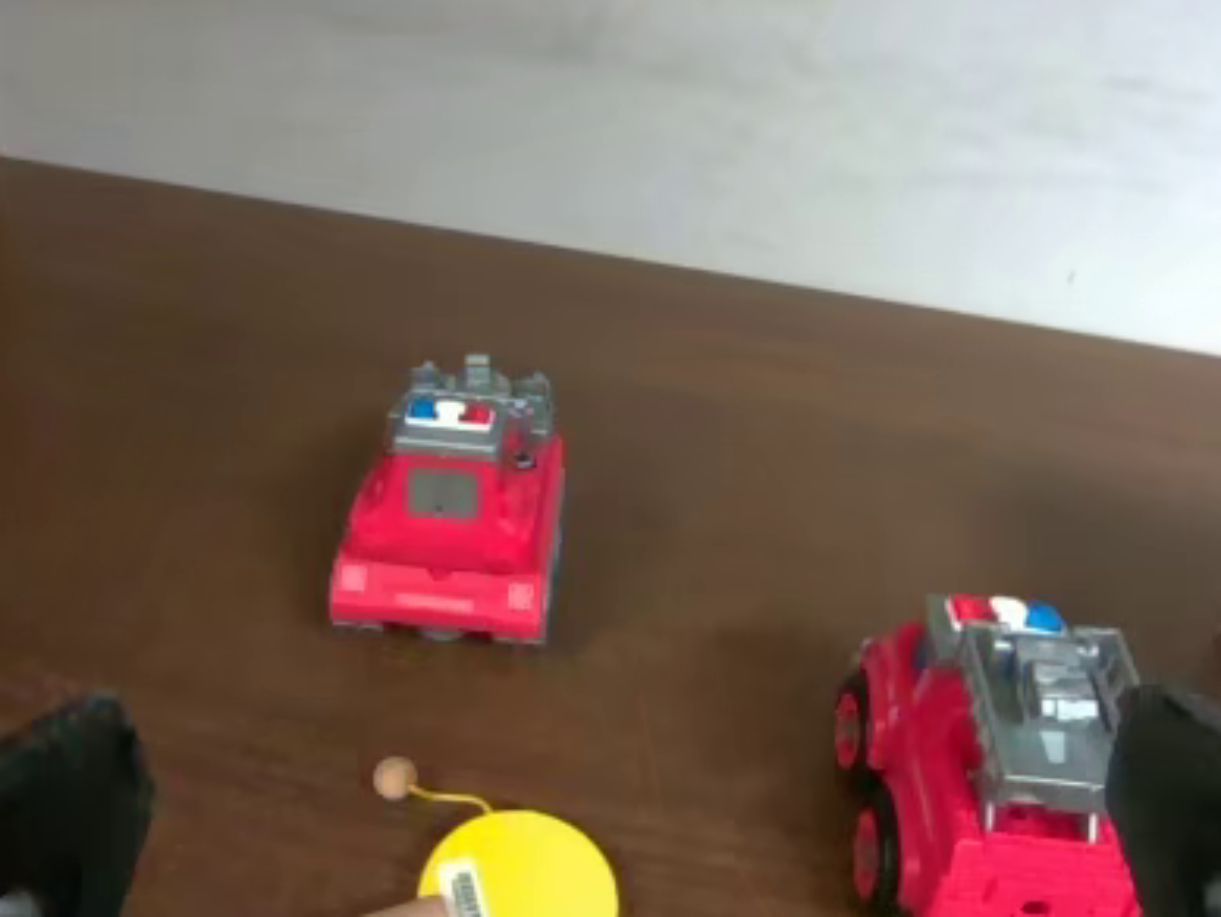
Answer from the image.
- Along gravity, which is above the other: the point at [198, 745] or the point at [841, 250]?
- The point at [841, 250]
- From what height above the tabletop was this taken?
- 24.5 cm
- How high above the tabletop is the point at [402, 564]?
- 3.3 cm
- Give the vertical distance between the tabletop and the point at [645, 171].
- 5.3 cm
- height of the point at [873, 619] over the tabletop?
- 0.0 cm
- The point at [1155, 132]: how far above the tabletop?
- 11.9 cm
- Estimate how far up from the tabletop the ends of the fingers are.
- 16.9 cm
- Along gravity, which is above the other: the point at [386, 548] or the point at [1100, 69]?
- The point at [1100, 69]
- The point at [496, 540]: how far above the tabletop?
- 4.6 cm
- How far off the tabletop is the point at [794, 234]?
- 2.9 cm
